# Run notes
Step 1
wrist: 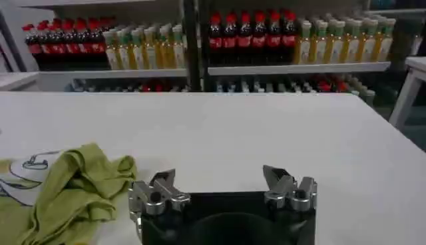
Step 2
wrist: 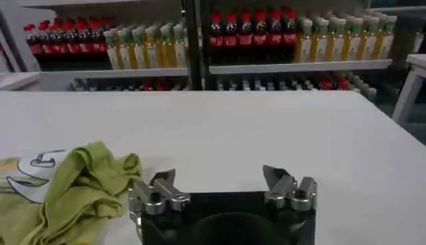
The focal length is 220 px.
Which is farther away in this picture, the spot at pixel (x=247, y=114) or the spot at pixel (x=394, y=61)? the spot at pixel (x=394, y=61)
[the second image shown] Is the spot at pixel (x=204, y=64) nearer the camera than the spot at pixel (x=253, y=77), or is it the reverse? the spot at pixel (x=204, y=64)
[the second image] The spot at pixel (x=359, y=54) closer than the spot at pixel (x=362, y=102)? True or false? false
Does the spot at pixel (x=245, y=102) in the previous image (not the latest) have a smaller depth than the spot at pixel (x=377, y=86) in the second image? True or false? true
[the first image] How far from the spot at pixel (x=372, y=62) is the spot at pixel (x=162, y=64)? 105.3 cm
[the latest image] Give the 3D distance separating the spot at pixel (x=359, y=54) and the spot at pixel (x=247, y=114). 88.7 cm
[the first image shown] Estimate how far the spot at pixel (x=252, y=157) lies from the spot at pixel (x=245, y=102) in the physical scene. 23.9 cm
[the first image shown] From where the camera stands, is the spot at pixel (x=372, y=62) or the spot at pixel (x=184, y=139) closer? the spot at pixel (x=184, y=139)
